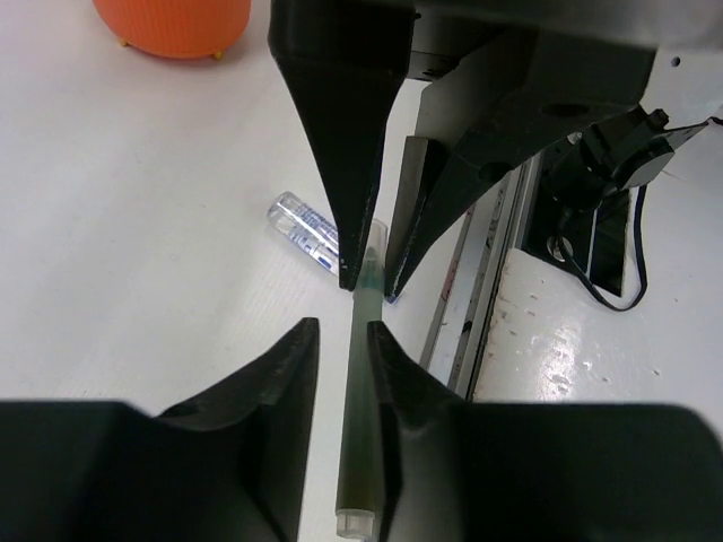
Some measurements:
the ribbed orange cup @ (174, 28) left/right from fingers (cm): 15.5 to the left
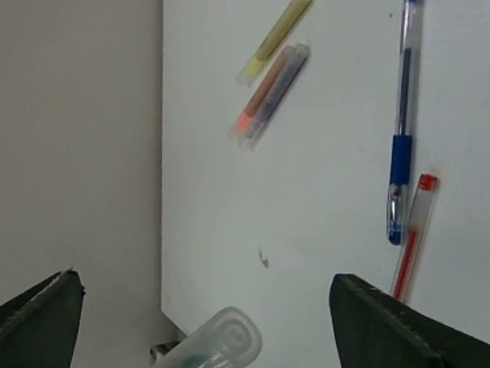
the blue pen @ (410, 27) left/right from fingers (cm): 11.9 to the right
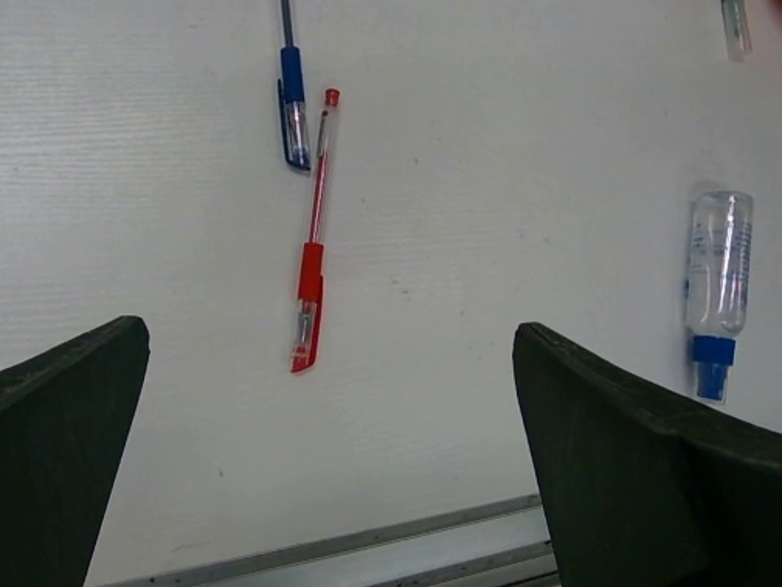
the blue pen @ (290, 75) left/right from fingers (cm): 2.6 to the left
